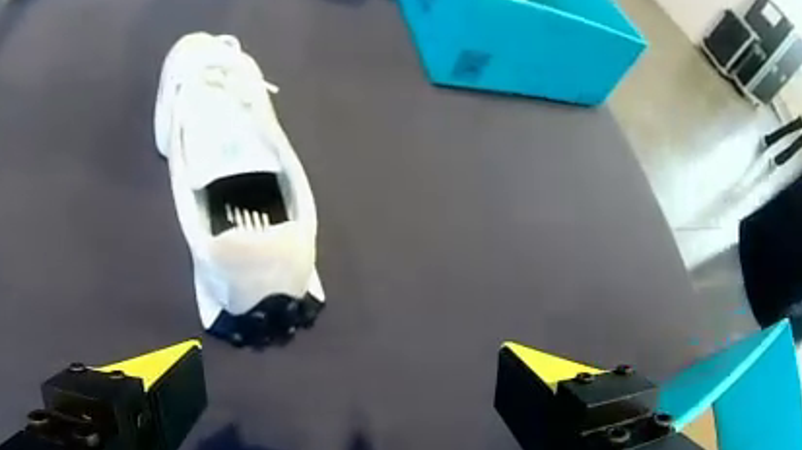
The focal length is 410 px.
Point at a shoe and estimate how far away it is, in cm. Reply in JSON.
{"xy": [245, 210], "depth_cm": 29.3}
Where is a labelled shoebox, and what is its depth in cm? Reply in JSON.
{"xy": [562, 43], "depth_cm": 42.8}
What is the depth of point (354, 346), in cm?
29.8
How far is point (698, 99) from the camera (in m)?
2.69
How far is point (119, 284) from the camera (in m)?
0.28
